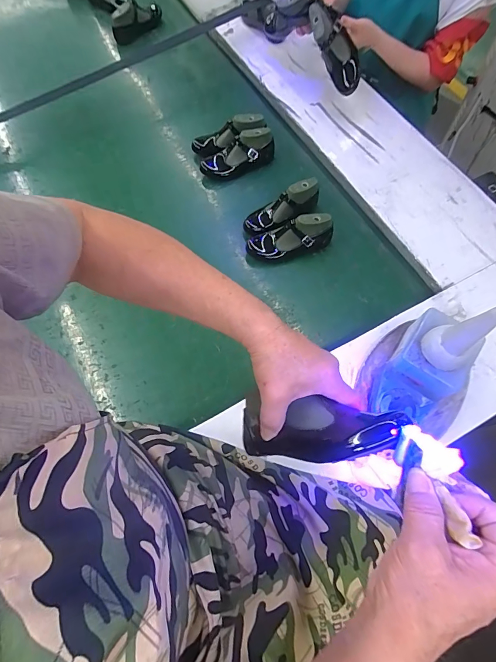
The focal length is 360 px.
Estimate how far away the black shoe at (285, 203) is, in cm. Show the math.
Opposite edges: (242, 226), (319, 191)
Physical span parallel to the image plane ≈ 19.8 cm
Apparent span = √((319 - 242)² + (226 - 191)²) = 85 px
Distance from the camera = focal length × physical span / apparent span = 360 × 19.8 / 85 = 83.9 cm
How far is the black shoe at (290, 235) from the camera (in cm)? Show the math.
Opposite edges: (246, 252), (333, 224)
Physical span parallel to the image plane ≈ 20.8 cm
Apparent span = √((333 - 246)² + (252 - 224)²) = 91 px
Distance from the camera = focal length × physical span / apparent span = 360 × 20.8 / 91 = 82.3 cm
